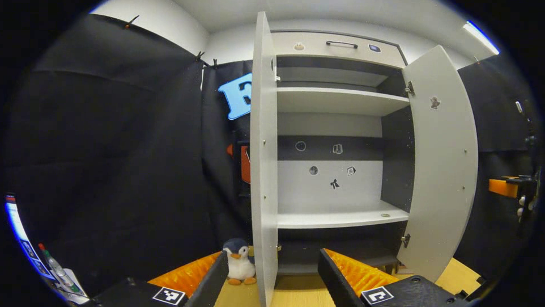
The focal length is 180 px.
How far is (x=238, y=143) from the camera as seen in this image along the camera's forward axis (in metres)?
1.07

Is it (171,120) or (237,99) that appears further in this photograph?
(237,99)

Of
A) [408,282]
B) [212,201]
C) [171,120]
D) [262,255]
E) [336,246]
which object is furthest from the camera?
[212,201]

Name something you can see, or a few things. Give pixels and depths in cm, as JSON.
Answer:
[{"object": "grey cabinet", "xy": [337, 219], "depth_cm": 50.5}, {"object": "penguin plush", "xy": [239, 261], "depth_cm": 58.7}]

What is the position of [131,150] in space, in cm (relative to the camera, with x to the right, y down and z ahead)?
(-60.8, -4.0, 61.6)

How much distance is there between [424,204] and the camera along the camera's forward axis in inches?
14.82

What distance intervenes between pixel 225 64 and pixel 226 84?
18.4 cm

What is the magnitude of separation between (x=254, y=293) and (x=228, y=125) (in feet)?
3.32

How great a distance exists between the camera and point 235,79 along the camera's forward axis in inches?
42.81

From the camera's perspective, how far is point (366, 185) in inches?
28.46

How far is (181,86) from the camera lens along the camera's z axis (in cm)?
87.5

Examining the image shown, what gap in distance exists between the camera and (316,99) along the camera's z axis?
22.53 inches

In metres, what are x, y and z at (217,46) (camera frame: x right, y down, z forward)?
(-0.537, -1.218, 1.451)

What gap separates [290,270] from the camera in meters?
0.48

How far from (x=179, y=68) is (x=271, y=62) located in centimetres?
76.6

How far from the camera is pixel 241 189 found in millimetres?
1076

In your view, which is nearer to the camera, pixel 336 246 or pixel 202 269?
pixel 202 269

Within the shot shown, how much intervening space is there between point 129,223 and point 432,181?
112.9cm
